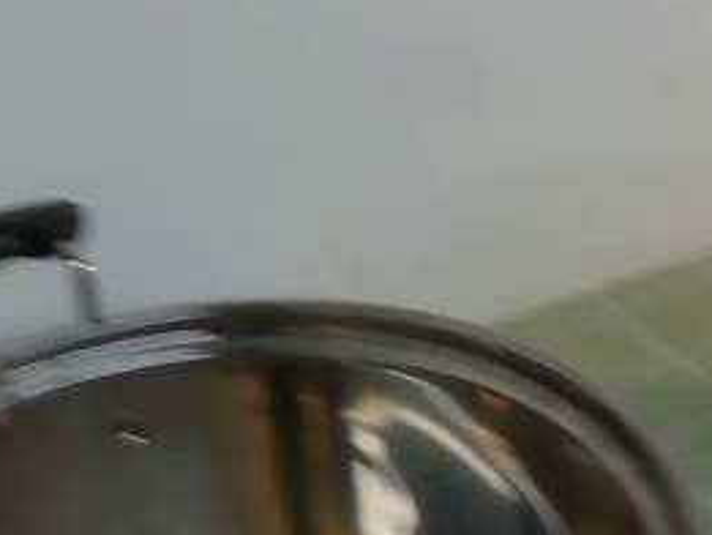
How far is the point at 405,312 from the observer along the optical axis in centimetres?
46.2

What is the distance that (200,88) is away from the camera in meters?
0.61

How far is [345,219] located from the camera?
66.3 centimetres

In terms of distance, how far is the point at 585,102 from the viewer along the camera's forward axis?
693mm

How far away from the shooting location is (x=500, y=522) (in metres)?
0.45

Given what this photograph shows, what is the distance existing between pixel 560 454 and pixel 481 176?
0.28 meters

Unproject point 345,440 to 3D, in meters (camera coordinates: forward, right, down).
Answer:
(0.474, -0.003, 0.049)

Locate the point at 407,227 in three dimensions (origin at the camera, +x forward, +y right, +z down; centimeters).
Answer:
(67.9, 2.1, -1.6)

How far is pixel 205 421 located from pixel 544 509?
0.11 m

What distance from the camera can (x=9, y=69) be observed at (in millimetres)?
567

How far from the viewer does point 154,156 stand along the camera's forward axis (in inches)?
24.01

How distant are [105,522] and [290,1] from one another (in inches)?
8.51

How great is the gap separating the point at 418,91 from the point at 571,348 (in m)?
0.13

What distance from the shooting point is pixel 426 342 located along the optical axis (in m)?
0.46

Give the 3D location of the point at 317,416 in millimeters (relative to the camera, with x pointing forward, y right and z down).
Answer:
(475, -11, 42)

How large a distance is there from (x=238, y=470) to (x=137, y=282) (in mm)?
161

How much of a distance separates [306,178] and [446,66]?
0.07 m

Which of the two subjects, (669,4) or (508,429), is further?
(669,4)

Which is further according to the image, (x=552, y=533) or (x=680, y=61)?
(x=680, y=61)

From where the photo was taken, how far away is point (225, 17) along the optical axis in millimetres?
597

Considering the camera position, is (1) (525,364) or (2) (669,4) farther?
(2) (669,4)
